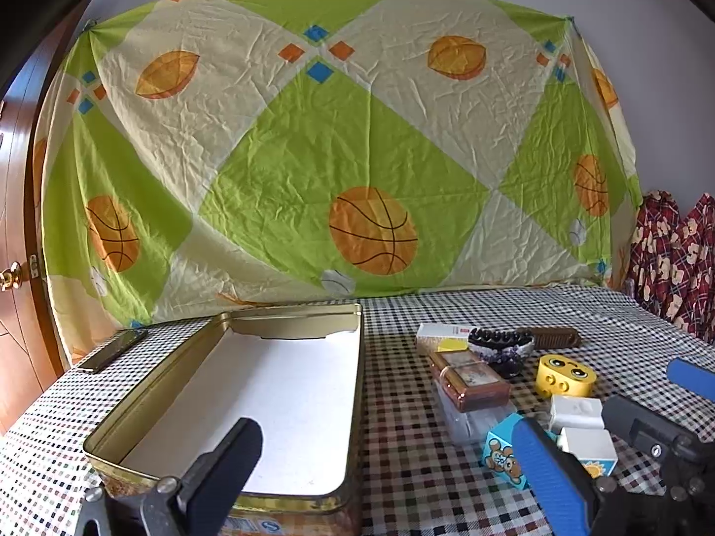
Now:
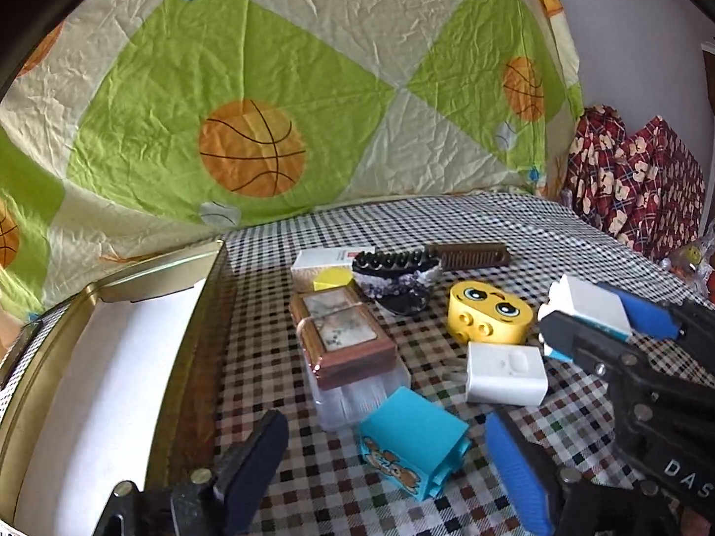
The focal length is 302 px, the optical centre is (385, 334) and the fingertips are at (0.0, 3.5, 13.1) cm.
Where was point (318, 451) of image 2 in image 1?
[449, 457]
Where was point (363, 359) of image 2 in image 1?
[490, 394]
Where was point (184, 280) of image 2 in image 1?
[316, 330]
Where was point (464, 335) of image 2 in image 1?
[548, 392]
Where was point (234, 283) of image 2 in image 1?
[364, 341]
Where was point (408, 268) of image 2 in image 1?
[510, 342]
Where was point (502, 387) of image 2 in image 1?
[574, 422]
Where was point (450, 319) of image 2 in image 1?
[538, 381]
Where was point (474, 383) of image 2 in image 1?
[556, 419]
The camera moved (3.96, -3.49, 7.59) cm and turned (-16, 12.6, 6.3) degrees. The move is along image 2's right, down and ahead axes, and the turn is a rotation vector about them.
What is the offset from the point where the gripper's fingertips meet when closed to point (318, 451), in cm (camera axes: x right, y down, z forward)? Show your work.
Match in image 1: (449, 457)
Lens distortion: small
With the camera's turn undone = (449, 457) rotated by (16, -12.6, -6.3) degrees = (387, 361)
Disparity in y = 361 − 451 = -90 px
Pixels from centre = 361 − 334 = 27 px
Depth = (focal length × move down − pixels from centre × move ahead) / disparity = (302 × (-3.49) − 27 × 7.59) / (-90) = (-1053.98 − 204.93) / (-90) = -1258.91 / (-90) = 14.0 cm
Right of the camera ≈ -3.3 cm
Down from the camera ≈ 5.8 cm
From the fingertips = (right, down, depth) − fingertips = (-3.3, 5.8, 14.0) − (0.0, 3.5, 13.1) = (-3.3, 2.3, 0.9) cm
Is that point where the fingertips would close? no
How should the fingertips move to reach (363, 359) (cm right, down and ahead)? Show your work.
Match in image 1: (490, 394)
Lens distortion: small
With the camera's turn undone = (490, 394) rotated by (16, -12.6, -6.3) degrees = (420, 300)
Disparity in y = 300 − 359 = -59 px
Pixels from centre = 300 − 334 = -34 px
Depth = (focal length × move down − pixels from centre × move ahead) / disparity = (302 × (-3.49) − (-34) × 7.59) / (-59) = (-1053.98 − (-258.06)) / (-59) = -795.92 / (-59) = 13.5 cm
Right of the camera = (x − centre x) × depth / focal length = (363 − 385) × 13.5 / 302 = -1.0 cm
Down from the camera = (y − centre y) × depth / focal length = (359 − 334) × 13.5 / 302 = 1.1 cm
From the fingertips = (right, down, depth) − fingertips = (-1.0, 1.1, 13.5) − (0.0, 3.5, 13.1) = (-1.0, -2.4, 0.4) cm
Is that point where the fingertips would close? no
